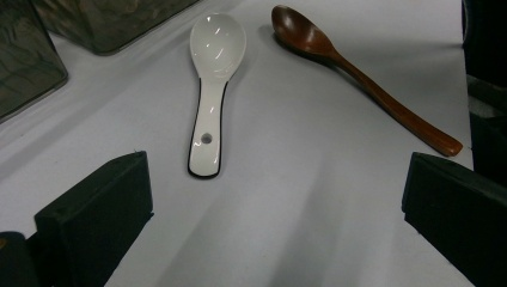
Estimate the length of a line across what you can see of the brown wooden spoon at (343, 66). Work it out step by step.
Physical size ~ 17.6 cm
Edges: (271, 15), (460, 150)
Size in pixels = sqrt((460 - 271)**2 + (150 - 15)**2) = 232 px
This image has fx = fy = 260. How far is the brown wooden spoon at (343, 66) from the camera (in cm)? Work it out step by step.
Depth = focal length * physical size / size in pixels = 260 * 17.6 / 232 = 19.7 cm
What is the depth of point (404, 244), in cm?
13.3
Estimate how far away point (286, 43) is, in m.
0.216
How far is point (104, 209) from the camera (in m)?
0.061
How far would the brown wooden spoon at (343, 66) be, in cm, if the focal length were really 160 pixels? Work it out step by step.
Depth = focal length * physical size / size in pixels = 160 * 17.6 / 232 = 12.1 cm
